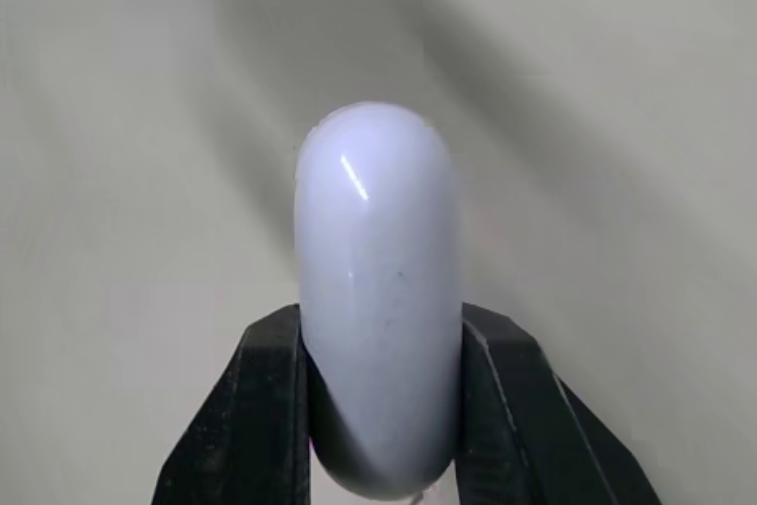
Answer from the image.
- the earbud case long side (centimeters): 4.9
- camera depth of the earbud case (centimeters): 7.2
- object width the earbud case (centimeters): 1.9
